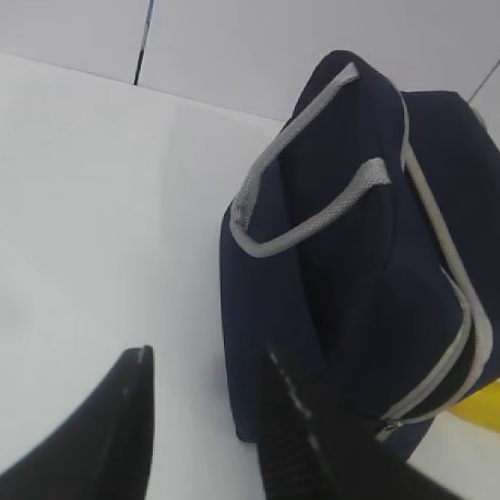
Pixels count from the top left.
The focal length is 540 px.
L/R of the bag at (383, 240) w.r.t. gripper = right
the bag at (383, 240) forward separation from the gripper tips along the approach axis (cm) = 15
